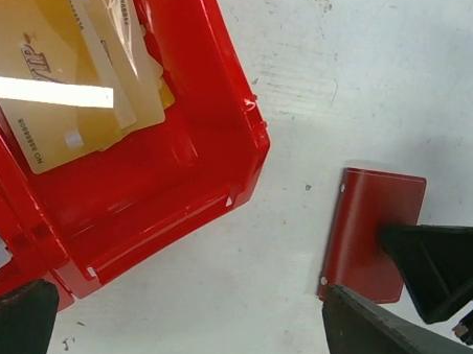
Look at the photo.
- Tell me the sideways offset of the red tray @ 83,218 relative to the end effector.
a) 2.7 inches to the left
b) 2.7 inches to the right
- a) 2.7 inches to the left
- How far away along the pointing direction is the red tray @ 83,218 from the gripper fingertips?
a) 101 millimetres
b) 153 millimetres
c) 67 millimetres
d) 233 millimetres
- a) 101 millimetres
